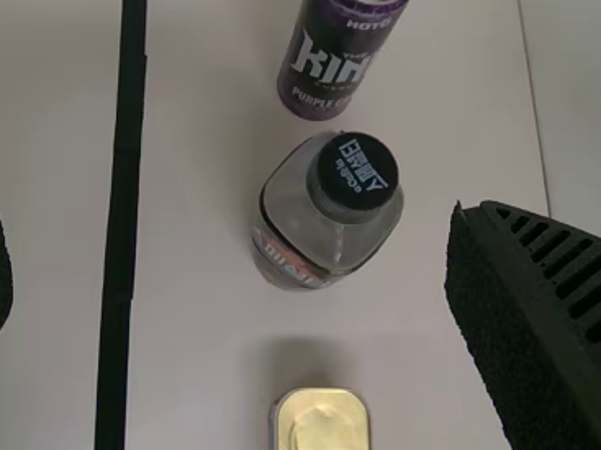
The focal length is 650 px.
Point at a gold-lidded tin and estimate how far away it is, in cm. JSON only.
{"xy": [323, 432], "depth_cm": 36.6}
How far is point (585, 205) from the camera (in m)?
0.446
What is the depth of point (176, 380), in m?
0.407
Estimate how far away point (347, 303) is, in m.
0.438
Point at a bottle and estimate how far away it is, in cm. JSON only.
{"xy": [333, 200], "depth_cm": 28.4}
